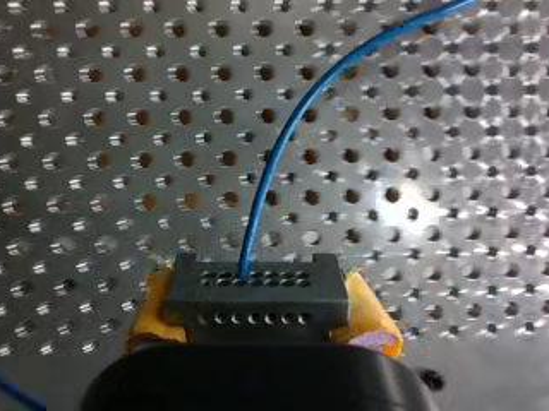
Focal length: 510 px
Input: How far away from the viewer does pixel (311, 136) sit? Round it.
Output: Approx. 0.25 meters
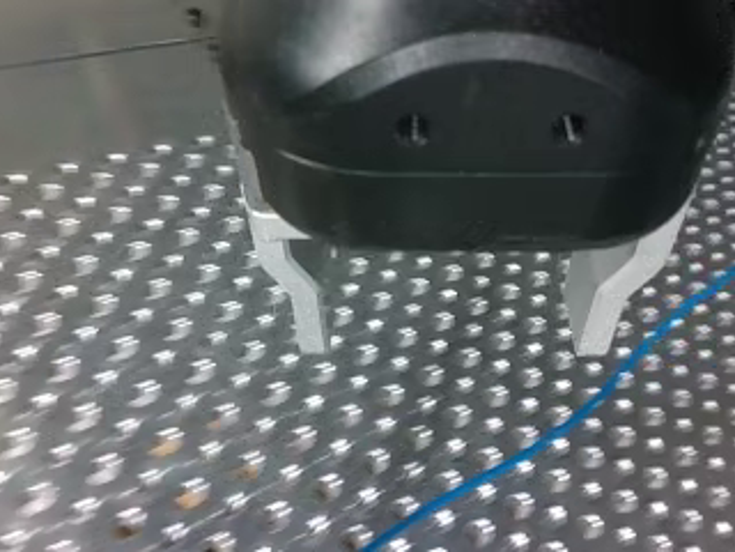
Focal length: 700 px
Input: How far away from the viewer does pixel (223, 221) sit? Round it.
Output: Approx. 0.30 meters
